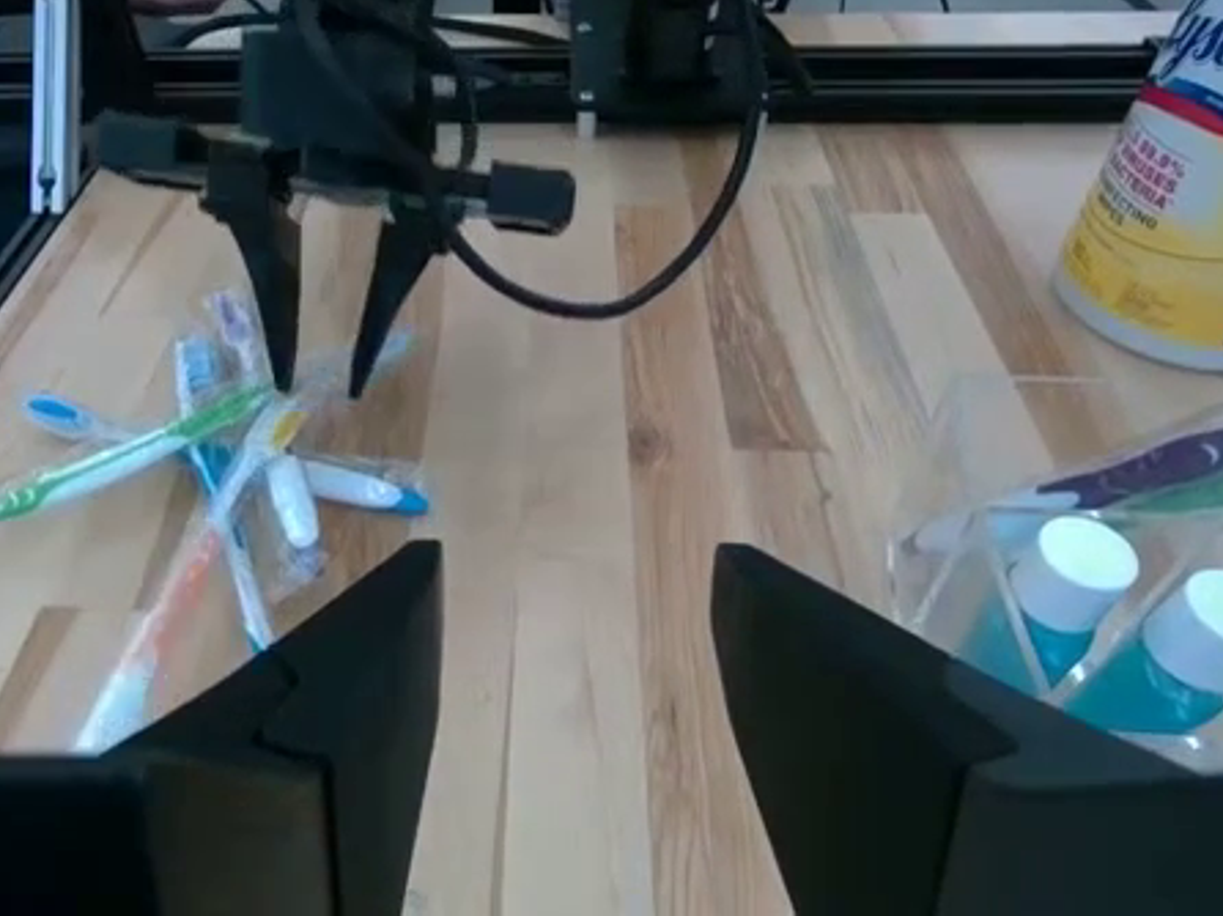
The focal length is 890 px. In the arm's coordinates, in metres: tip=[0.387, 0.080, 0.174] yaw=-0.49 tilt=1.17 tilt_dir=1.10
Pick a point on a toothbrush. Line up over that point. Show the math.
Toothbrush: at (124, 684)
Spot straight below the gripper: below the picture
Offset right in the picture ~ -0.146 m
Offset up in the picture ~ 0.093 m
Picture right, in the arm's axes = (cos(yaw), sin(yaw)) = (cos(-0.49), sin(-0.49)) = (0.882, -0.471)
Picture up, in the arm's axes = (-sin(yaw), cos(yaw)) = (0.471, 0.882)
Move = offset right * picture right + offset up * picture up = -0.146 * (0.882, -0.471) + 0.093 * (0.471, 0.882) = (-0.085, 0.151) m
Target = tip + move = (0.387, 0.080) + (-0.085, 0.151) = (0.302, 0.231) m
Distance to move = sqrt((-0.085)**2 + 0.151**2) = 0.173 m
Lined up already (within 0.02 m)? 0.173 >= 0.02, so no
